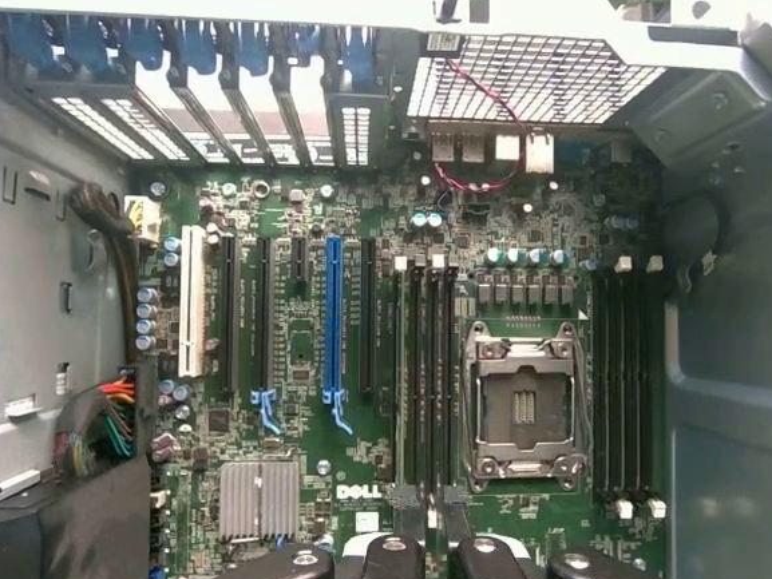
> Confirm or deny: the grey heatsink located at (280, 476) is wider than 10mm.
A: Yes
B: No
A
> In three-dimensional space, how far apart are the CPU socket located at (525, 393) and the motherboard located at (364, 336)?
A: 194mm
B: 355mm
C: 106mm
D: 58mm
C
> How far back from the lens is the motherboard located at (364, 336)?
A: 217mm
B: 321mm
B
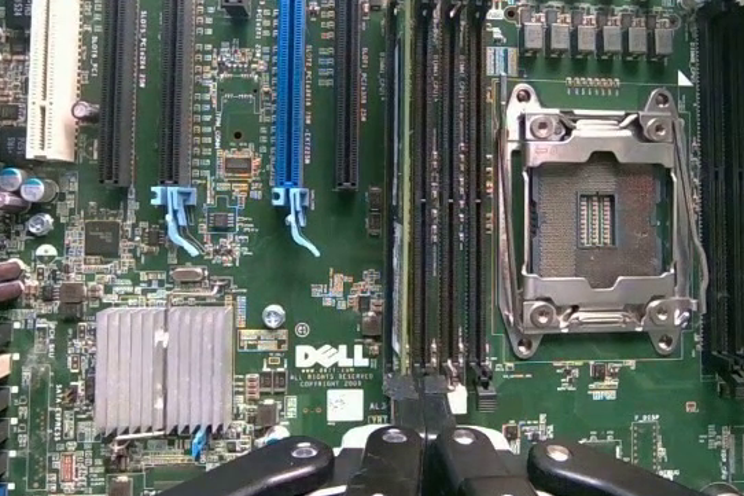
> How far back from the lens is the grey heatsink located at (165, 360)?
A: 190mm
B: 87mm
A
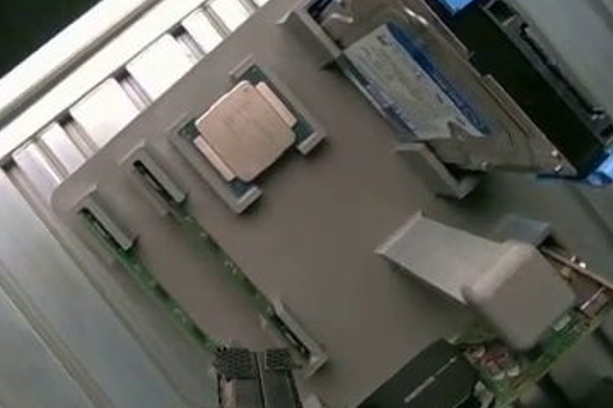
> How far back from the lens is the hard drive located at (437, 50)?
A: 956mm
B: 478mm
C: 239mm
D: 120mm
C
